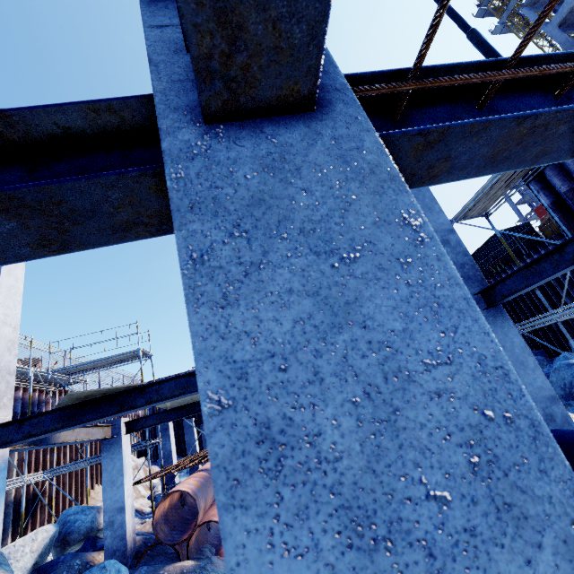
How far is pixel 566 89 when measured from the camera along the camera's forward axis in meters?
1.41

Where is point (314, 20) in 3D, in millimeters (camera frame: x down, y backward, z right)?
(-611, -657, 63)

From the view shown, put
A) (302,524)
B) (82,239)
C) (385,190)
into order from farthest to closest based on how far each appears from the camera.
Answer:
(82,239)
(385,190)
(302,524)

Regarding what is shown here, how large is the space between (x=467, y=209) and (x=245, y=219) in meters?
10.7

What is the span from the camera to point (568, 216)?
8.07 meters

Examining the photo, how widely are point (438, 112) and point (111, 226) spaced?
4.95ft

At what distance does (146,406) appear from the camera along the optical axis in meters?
5.20

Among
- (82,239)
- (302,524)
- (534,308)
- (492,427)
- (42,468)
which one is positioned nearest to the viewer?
(302,524)

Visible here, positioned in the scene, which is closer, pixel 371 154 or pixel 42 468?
pixel 371 154

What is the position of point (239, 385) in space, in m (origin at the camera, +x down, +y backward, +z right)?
(0.18, -0.53, -0.09)

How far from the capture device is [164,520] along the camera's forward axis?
8.71 meters

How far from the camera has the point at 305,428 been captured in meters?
0.51

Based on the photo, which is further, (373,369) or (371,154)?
(371,154)

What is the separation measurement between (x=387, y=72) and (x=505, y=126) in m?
0.52

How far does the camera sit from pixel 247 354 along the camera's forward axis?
1.81ft

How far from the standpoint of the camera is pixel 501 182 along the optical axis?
28.5 ft

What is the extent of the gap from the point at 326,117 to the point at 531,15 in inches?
1736

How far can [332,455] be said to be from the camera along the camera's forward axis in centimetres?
49

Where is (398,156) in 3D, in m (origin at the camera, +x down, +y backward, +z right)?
(-0.52, -1.14, 0.44)

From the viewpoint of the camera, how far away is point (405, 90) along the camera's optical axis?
3.67ft

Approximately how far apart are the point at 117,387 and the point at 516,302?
22.7 metres

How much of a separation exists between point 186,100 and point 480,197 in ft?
35.3

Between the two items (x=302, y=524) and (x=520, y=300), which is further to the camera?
(x=520, y=300)
